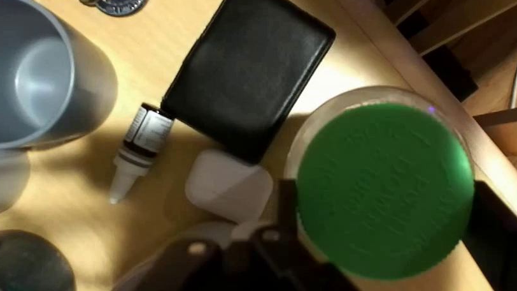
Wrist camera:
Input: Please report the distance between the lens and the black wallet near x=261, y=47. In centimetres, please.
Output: Around 32.2 cm.
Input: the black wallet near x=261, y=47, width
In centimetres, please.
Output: Around 7.9 cm.
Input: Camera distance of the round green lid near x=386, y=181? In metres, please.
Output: Around 0.157 m.
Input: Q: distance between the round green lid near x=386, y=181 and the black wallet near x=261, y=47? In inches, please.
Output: Around 7.6 in.
